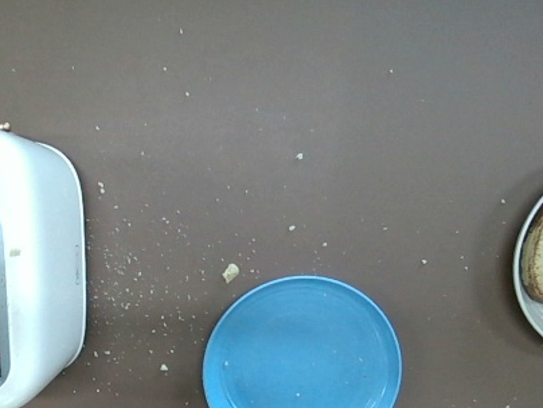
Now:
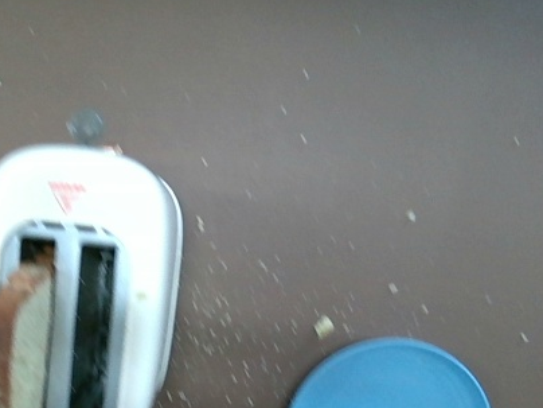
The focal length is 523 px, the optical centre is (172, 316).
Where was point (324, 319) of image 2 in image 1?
[230, 265]
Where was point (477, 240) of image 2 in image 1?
[366, 172]
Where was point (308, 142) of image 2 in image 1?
[192, 96]
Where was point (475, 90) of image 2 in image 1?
[344, 27]
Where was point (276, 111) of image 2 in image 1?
[157, 70]
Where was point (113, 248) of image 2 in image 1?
out of view
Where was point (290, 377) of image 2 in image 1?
[206, 323]
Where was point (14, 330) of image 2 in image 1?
out of view
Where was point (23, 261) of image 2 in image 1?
out of view
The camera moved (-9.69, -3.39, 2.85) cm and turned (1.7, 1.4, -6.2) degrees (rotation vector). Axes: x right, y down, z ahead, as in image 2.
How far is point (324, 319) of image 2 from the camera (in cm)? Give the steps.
Same point in image 1: (230, 265)
Lens distortion: small
With the camera's turn undone = (230, 265) rotated by (-1.7, -1.4, 6.2) degrees = (221, 287)
Disparity in x = 221 − 324 = -103 px
Pixels from centre = 221 − 172 = 49 px
Depth = (focal length × move right − pixels from centre × move ahead) / disparity = (523 × (-9.69) − 49 × 2.85) / (-103) = (-5067.87 − 139.65) / (-103) = -5207.52 / (-103) = 50.6 cm
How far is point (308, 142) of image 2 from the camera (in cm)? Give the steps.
Same point in image 1: (192, 96)
Lens distortion: small
With the camera's turn undone = (192, 96) rotated by (-1.7, -1.4, 6.2) degrees = (202, 117)
Disparity in x = 202 − 308 = -106 px
Pixels from centre = 202 − 172 = 30 px
Depth = (focal length × move right − pixels from centre × move ahead) / disparity = (523 × (-9.69) − 30 × 2.85) / (-106) = (-5067.87 − 85.5) / (-106) = -5153.37 / (-106) = 48.6 cm
